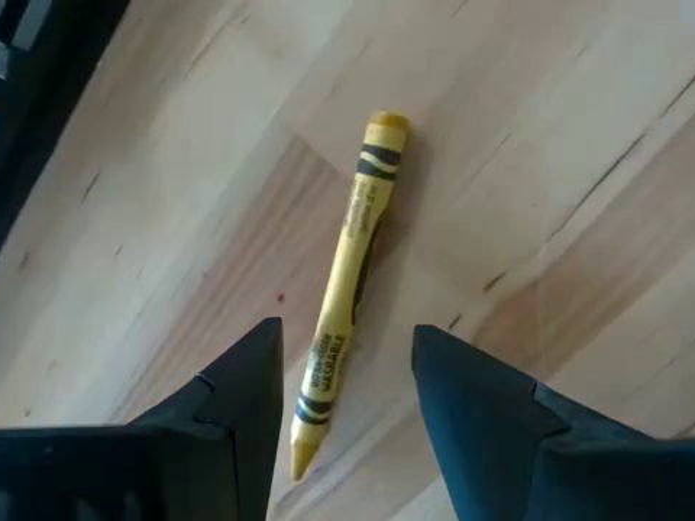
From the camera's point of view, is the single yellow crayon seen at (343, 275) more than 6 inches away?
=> No.
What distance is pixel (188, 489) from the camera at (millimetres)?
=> 43 millimetres.
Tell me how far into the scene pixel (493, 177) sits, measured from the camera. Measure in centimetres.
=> 10.1 centimetres.
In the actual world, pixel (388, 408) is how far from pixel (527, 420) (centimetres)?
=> 5.2 centimetres.
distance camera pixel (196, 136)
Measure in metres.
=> 0.118 metres.
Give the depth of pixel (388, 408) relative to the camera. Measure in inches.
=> 4.5 inches.
